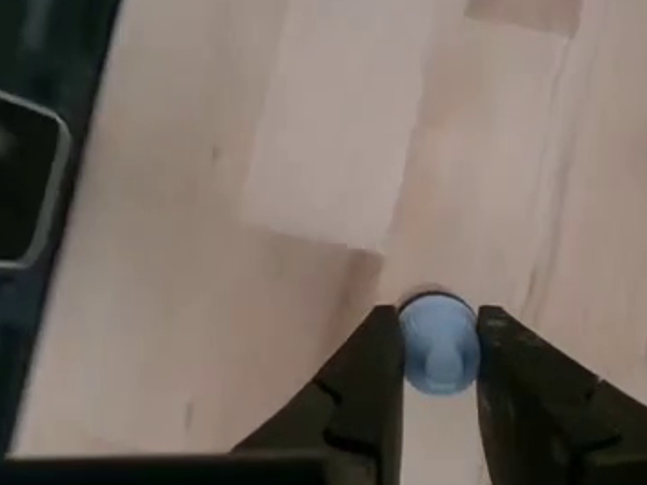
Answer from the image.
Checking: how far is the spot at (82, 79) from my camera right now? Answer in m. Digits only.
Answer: 0.180
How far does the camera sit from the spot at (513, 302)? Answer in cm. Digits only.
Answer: 15.3
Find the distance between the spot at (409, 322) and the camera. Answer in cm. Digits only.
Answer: 10.2
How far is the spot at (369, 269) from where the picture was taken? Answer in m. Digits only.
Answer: 0.162
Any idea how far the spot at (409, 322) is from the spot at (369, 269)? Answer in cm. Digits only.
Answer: 6.0
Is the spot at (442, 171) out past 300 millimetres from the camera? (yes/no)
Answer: no
